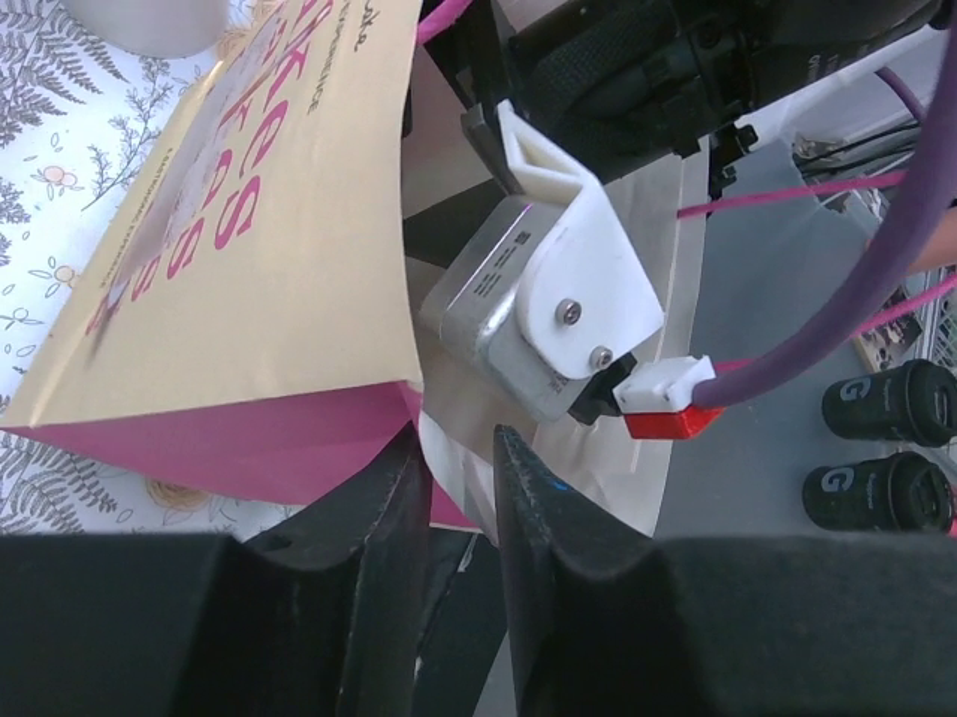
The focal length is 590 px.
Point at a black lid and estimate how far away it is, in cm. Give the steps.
Pixel: (932, 387)
Edges: (932, 363), (932, 445)
Size in the image = 445 - 363 = 82 px
Actual size ≈ 8.2 cm
Distance from the camera = focal length · actual size / size in the image = 590 · 8.2 / 82 = 59.0 cm
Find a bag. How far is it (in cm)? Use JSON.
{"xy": [228, 354], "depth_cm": 13.3}
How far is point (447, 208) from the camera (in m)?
0.281
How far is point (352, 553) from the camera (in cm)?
6.7
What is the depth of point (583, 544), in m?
0.074
